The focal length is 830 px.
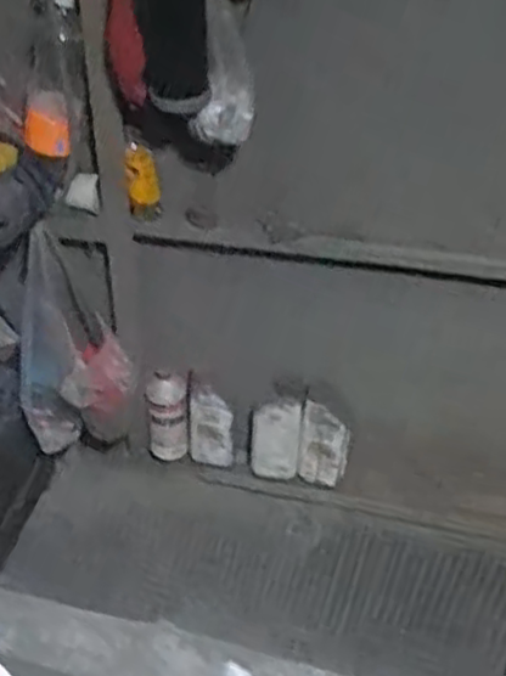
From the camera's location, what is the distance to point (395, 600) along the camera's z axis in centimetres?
147.6

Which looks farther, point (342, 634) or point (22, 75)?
point (342, 634)

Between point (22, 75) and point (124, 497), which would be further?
point (124, 497)

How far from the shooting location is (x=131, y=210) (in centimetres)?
139.7

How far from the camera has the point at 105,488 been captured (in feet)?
5.374

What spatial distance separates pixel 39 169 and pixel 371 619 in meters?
0.934

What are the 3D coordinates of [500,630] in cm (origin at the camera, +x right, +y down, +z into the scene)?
(41.2, 48.9, 141.1)

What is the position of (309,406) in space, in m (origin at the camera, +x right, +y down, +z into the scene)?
(0.100, 0.124, 1.498)

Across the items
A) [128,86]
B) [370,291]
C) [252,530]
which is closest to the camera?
[128,86]

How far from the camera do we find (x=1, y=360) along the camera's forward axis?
4.847 ft

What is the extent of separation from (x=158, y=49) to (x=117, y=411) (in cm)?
61.9

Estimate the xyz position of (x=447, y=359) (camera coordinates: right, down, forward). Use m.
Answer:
(0.340, 0.039, 1.498)

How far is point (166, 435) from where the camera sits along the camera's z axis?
5.213 ft

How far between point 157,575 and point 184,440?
0.839 ft

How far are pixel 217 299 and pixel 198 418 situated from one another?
0.776 feet

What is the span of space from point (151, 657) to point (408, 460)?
620 millimetres

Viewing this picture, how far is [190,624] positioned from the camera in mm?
1433

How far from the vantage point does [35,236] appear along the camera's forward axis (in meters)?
1.397

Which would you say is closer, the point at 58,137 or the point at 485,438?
the point at 58,137

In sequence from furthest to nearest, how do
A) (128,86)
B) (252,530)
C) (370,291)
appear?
(252,530) > (370,291) > (128,86)

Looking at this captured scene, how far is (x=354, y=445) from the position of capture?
1650 millimetres

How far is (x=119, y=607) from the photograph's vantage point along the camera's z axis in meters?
1.480

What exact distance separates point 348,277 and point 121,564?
0.675 meters
